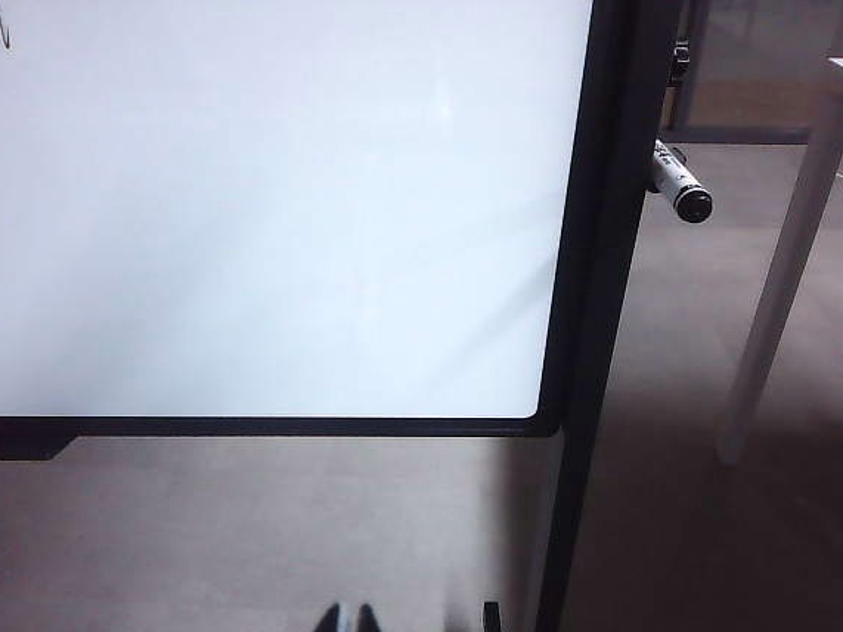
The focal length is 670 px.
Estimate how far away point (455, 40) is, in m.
0.320
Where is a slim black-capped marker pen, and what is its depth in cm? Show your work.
Pixel: (679, 186)
Edge pixels: (663, 195), (690, 172)
Span in the image = sqrt((690 - 663)^2 + (195 - 172)^2) = 35 px
True span: about 1.7 cm
Depth = focal length * true span / span in the image = 670 * 1.7 / 35 = 32.5 cm
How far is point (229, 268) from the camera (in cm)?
38.8
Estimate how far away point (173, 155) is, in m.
0.350
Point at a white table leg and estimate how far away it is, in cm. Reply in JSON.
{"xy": [790, 266], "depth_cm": 116.8}
